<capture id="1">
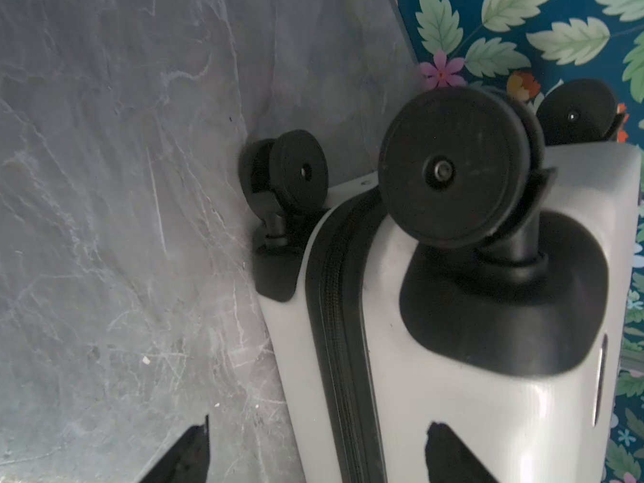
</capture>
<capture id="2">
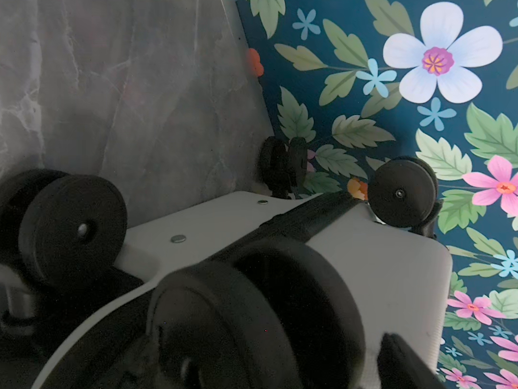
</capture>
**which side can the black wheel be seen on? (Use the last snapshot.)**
left

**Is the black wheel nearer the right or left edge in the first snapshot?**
right

